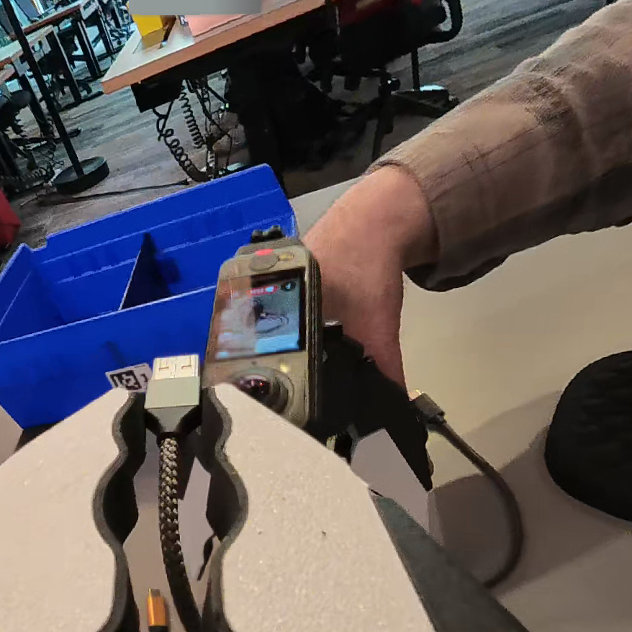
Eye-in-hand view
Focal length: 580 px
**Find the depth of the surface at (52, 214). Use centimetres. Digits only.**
347.4

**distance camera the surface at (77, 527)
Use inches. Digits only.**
3.0

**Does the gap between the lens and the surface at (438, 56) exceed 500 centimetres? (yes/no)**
No

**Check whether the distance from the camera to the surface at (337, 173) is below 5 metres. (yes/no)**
Yes

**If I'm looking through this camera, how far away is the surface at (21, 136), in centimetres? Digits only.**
438.5

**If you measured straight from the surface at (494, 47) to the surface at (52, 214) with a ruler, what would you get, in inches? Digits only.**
99.1

